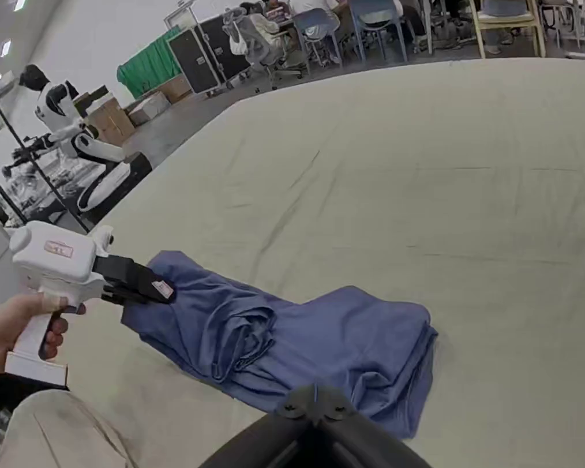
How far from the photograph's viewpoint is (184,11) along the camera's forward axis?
21.357ft

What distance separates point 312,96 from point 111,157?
2124 mm

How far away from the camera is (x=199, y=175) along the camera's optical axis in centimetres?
104.2

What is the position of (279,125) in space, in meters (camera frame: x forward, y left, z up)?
(1.095, 0.047, 0.373)

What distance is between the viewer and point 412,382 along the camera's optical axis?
310 mm

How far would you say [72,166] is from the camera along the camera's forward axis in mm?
3083

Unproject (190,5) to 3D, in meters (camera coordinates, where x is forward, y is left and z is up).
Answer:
(6.311, 2.452, 5.352)

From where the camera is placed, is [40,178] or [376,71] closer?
[376,71]

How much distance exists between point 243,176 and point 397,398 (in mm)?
704

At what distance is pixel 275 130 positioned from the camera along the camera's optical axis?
1.08 meters

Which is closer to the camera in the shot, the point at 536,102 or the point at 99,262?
the point at 99,262

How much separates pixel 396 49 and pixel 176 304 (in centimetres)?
389.7

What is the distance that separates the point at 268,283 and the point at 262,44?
12.474 ft

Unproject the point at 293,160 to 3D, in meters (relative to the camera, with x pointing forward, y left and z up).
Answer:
(0.835, -0.001, 0.191)

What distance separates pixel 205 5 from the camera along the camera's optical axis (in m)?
6.20

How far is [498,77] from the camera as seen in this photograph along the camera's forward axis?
81.2cm

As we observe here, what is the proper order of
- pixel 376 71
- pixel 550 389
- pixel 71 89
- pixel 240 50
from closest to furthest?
pixel 550 389
pixel 376 71
pixel 71 89
pixel 240 50

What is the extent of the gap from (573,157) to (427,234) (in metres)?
0.35

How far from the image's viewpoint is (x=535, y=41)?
200.2cm

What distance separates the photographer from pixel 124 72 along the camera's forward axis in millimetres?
8026

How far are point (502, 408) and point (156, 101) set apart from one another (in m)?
8.16

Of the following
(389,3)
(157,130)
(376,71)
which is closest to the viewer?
(376,71)
